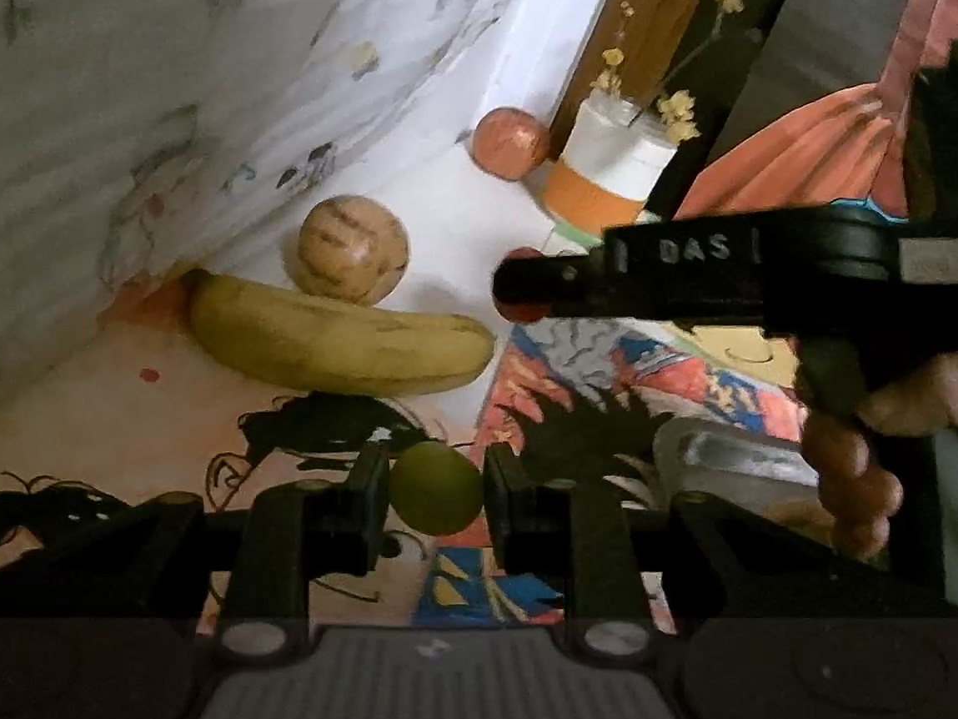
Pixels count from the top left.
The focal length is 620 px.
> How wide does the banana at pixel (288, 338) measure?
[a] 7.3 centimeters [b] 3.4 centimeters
b
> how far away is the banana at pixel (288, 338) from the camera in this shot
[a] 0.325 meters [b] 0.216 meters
b
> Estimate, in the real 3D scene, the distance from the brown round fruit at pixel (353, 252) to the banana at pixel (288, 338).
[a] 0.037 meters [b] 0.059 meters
b
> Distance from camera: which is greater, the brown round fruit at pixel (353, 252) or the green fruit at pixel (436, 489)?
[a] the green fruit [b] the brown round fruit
b
